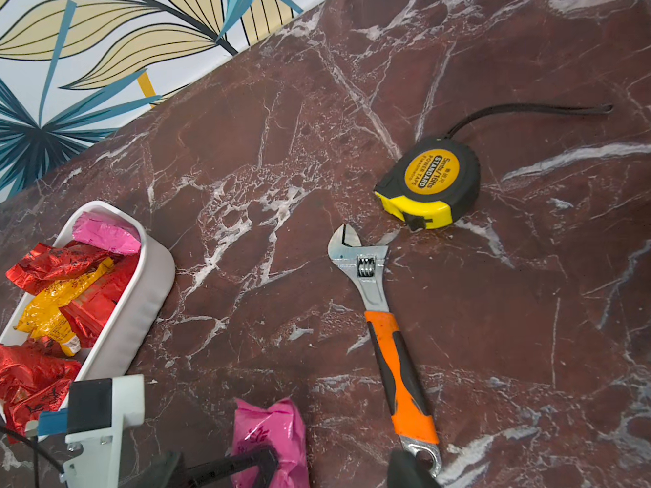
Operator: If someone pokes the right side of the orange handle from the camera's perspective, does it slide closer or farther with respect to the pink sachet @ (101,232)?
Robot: Closer
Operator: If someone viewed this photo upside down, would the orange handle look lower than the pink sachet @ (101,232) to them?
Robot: No
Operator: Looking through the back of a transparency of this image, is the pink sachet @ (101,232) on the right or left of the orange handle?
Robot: Right
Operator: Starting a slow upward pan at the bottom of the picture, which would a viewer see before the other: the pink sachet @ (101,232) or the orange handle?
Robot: The orange handle
